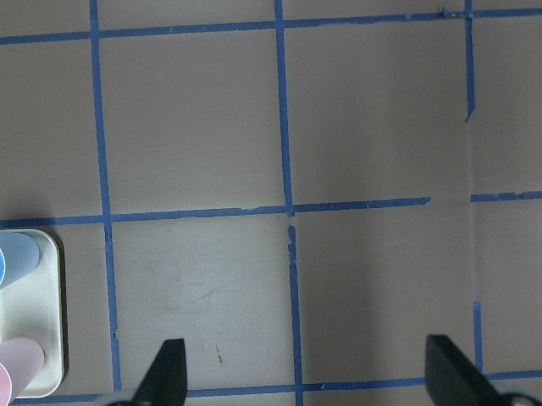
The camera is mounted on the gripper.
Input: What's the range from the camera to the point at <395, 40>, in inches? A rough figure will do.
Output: 20 in
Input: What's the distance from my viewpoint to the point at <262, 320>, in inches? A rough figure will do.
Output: 20 in
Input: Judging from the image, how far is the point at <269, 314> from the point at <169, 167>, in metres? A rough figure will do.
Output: 0.23 m
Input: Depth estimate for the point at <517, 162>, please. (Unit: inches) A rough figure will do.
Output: 20 in
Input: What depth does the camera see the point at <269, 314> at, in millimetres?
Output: 519 mm
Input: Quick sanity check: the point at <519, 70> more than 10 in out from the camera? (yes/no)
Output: yes
